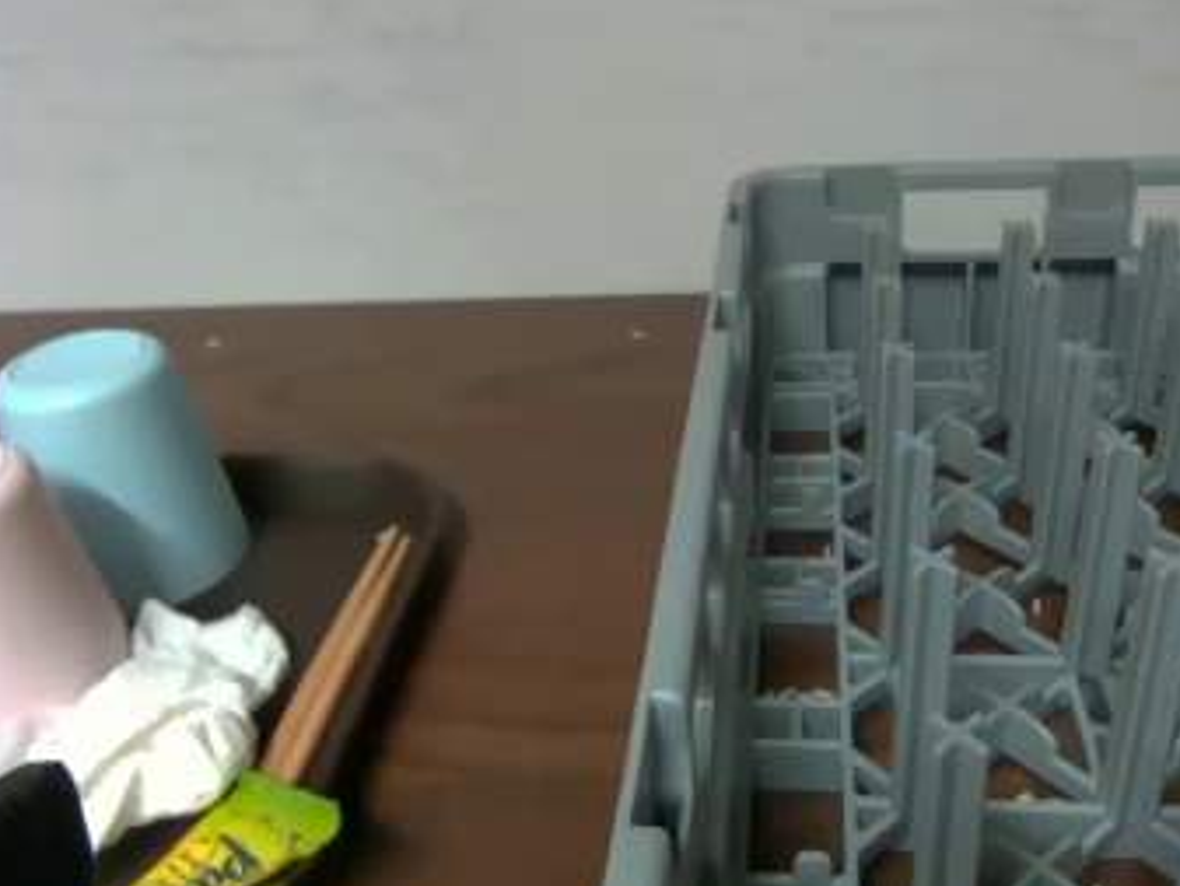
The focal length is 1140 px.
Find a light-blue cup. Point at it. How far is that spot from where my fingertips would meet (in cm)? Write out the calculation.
Where the fingertips would meet: at (677, 857), depth ≈ 9.5 cm
Light-blue cup: at (96, 407), depth ≈ 36.5 cm
Forward = object depth − fingertip depth = 36.5 − 9.5 = 27.0 cm
Right of the fingertips ≈ -18.8 cm
Down from the fingertips ≈ -4.5 cm
Distance = √(forward² + right² + down²) = √(27.0² + (-18.8)² + (-4.5)²) = 33.2 cm
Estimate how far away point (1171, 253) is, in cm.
45.0
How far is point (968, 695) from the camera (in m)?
0.318
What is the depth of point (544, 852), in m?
0.301
